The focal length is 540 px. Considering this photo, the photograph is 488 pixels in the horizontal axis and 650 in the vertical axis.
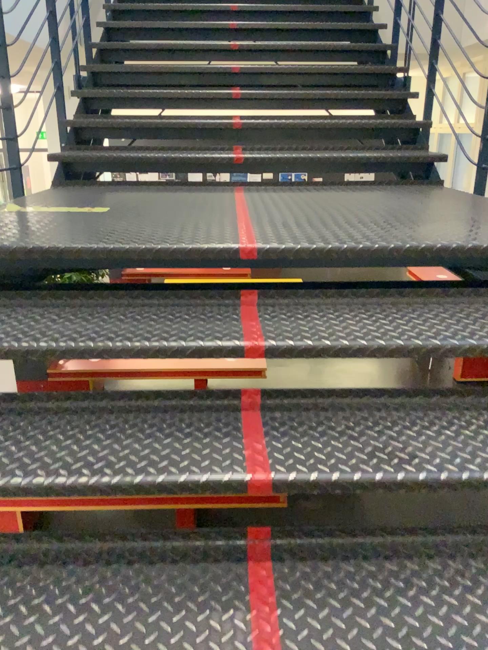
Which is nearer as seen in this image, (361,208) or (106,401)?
(106,401)

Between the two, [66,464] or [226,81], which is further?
[226,81]

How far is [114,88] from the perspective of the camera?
345 cm

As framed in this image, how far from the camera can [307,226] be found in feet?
5.98

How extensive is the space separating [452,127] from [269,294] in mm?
1986

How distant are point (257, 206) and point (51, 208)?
31.3 inches

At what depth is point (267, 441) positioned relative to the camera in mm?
1208

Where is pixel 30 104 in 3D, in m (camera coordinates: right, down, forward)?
(-1.06, -1.06, 2.68)

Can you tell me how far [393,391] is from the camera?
4.49 ft

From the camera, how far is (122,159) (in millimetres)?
2957

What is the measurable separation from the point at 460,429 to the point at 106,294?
1003 mm

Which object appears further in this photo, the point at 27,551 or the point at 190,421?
the point at 190,421

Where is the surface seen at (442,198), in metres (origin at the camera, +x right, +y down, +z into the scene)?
(0.86, -0.52, 2.33)

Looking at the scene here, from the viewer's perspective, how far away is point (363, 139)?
316 centimetres

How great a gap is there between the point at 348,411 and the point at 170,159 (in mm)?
2042

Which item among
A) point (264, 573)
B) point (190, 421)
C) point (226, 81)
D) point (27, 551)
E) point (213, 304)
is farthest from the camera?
point (226, 81)

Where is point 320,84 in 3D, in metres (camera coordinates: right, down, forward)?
(0.51, -1.55, 3.57)

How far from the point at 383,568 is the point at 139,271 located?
100 cm

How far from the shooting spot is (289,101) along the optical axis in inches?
138

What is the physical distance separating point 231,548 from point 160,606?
20 cm

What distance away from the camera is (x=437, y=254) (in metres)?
1.56

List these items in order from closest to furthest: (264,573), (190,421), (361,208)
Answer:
1. (264,573)
2. (190,421)
3. (361,208)

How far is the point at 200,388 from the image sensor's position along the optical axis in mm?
1358
